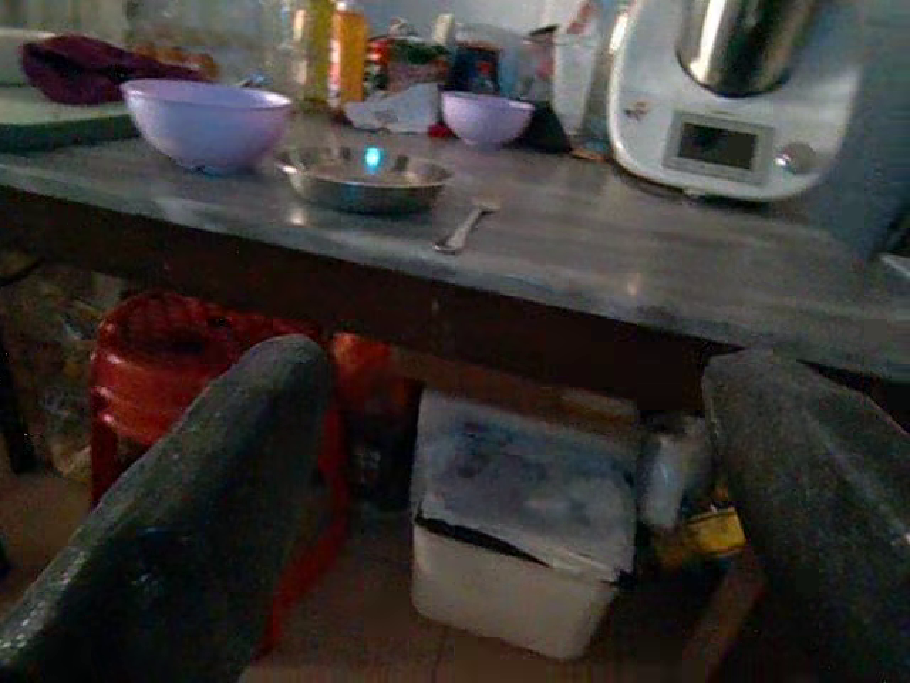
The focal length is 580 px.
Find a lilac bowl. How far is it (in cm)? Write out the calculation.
Pixel: (481, 120)
Opposite edges: (443, 116), (526, 125)
Size in the image = sqrt((526 - 443)^2 + (125 - 116)^2) = 83 px
Actual size ≈ 12.5 cm
Depth = focal length * actual size / size in the image = 580 * 12.5 / 83 = 87.3 cm
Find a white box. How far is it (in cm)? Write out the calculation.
Pixel: (491, 594)
Opposite edges: (412, 568), (596, 625)
Size in the image = sqrt((596 - 412)^2 + (625 - 568)^2) = 193 px
Actual size ≈ 29.3 cm
Depth = focal length * actual size / size in the image = 580 * 29.3 / 193 = 88.1 cm
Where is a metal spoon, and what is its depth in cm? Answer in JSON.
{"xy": [452, 242], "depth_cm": 44.0}
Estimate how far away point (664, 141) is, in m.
0.73
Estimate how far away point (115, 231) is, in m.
0.47
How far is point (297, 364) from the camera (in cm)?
8.7
